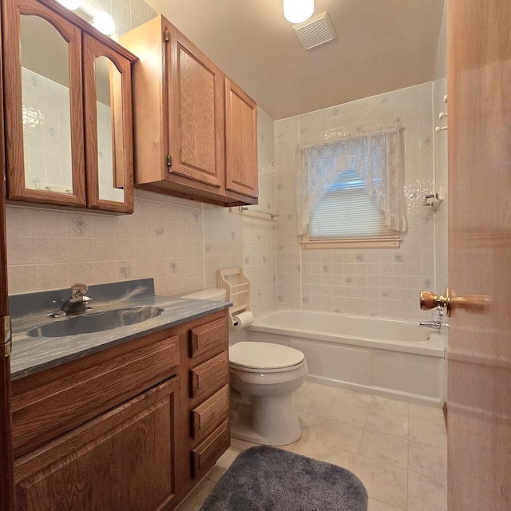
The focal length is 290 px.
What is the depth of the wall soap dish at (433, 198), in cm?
225.6
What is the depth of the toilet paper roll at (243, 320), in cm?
210.7
